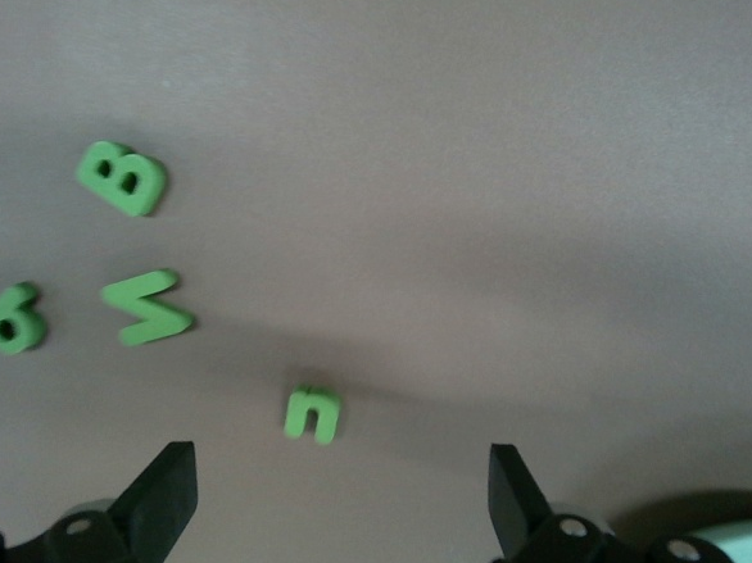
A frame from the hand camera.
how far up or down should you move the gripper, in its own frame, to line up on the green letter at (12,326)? up by 3.5 cm
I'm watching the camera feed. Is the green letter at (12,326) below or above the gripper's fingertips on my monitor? above
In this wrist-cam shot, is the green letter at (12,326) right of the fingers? no
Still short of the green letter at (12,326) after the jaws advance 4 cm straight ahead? yes
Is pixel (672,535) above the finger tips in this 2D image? no
